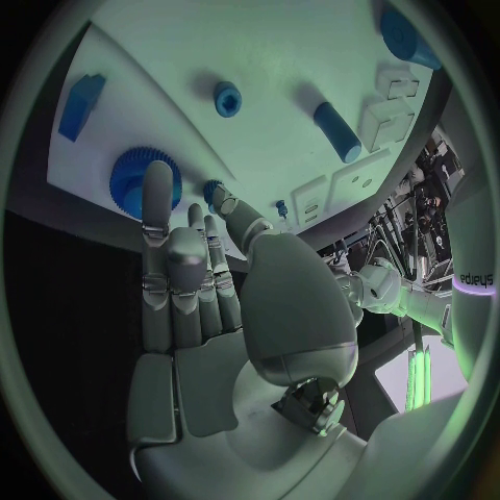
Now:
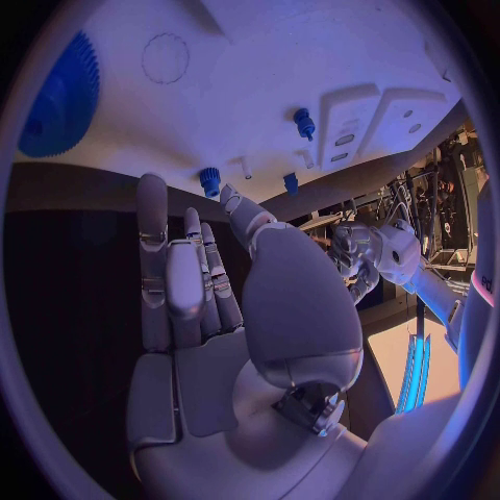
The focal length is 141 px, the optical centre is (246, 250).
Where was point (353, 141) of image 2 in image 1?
[318, 208]
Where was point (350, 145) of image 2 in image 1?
[316, 210]
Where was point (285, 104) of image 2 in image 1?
[270, 201]
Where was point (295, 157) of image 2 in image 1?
[279, 224]
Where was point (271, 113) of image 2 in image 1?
[262, 206]
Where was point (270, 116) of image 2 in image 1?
[261, 207]
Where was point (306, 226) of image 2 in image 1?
hidden
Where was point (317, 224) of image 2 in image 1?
hidden
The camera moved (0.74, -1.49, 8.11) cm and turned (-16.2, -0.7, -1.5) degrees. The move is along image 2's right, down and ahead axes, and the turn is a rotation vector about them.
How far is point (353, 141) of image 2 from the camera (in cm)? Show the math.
Same point in image 1: (318, 208)
Lens distortion: too large to triangulate
Depth ≈ 11.5 cm
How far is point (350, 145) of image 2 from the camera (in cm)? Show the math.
Same point in image 1: (316, 210)
Lens distortion: too large to triangulate
Depth ≈ 12.2 cm
